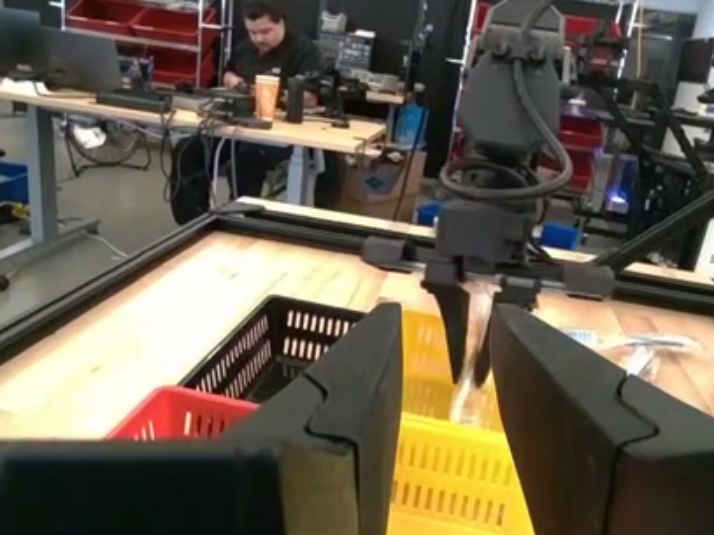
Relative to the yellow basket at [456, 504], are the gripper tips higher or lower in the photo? The gripper tips are higher in the photo.
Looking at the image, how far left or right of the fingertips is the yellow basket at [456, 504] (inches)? 1 inch to the right.
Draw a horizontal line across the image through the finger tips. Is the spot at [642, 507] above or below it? In the image, the spot at [642, 507] is below the finger tips.
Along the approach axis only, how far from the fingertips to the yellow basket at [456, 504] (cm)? 16 centimetres.
